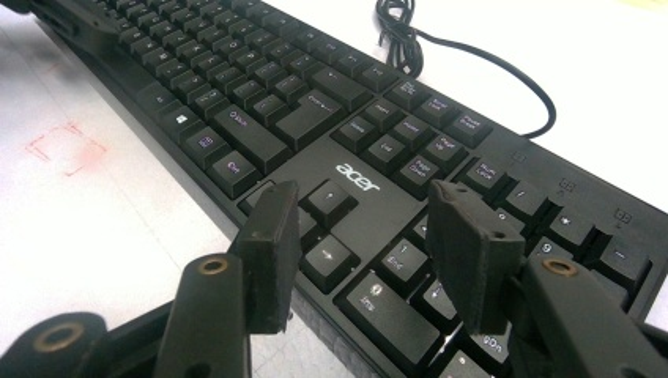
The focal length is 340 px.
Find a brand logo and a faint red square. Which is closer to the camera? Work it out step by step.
Brand logo: pixel (348, 172), depth ~ 15.8 cm
Faint red square: pixel (63, 147), depth ~ 19.5 cm
Compare the depths: 15.8 < 19.5
Closer to the camera: brand logo
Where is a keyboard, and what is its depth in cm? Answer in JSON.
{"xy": [268, 106], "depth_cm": 18.0}
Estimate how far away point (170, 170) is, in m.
0.182
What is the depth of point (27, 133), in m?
0.203
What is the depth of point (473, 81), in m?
0.226
